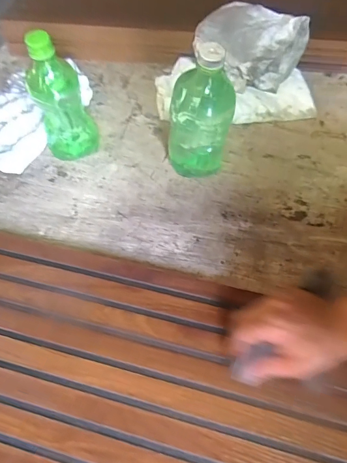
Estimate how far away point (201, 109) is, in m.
0.450
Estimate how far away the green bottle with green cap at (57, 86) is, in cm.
51.3
